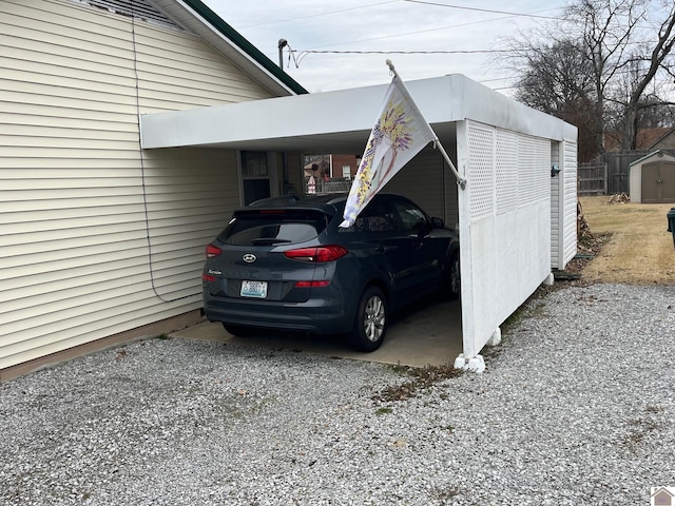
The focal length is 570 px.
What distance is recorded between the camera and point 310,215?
5531mm

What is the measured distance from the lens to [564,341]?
5.98 m

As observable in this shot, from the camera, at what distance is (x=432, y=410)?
434 cm

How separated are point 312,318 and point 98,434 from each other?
202cm

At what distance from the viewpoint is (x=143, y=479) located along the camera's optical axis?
3525 millimetres

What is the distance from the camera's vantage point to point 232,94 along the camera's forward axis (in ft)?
27.2

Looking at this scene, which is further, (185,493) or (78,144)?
(78,144)

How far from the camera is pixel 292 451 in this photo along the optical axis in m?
3.79

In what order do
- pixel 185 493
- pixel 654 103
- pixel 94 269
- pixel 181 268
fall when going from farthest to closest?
1. pixel 654 103
2. pixel 181 268
3. pixel 94 269
4. pixel 185 493

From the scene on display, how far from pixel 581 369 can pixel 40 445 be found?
14.6 ft

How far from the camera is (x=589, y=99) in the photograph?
110 ft

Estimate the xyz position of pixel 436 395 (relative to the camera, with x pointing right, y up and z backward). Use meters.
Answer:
(0.80, -1.16, -4.62)

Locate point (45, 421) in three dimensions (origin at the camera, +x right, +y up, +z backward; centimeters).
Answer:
(-228, -131, -444)

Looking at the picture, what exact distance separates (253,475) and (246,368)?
2.04 m

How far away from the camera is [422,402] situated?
4504 millimetres

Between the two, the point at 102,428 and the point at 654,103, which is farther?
the point at 654,103

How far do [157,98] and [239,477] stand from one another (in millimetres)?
5005

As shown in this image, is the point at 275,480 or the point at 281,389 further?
the point at 281,389

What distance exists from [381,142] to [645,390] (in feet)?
9.48

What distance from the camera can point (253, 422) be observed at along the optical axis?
4289 mm

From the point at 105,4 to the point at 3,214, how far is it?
264 cm

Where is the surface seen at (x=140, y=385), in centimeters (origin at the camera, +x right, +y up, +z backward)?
(-178, -120, -515)

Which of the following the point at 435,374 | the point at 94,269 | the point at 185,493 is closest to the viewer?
the point at 185,493
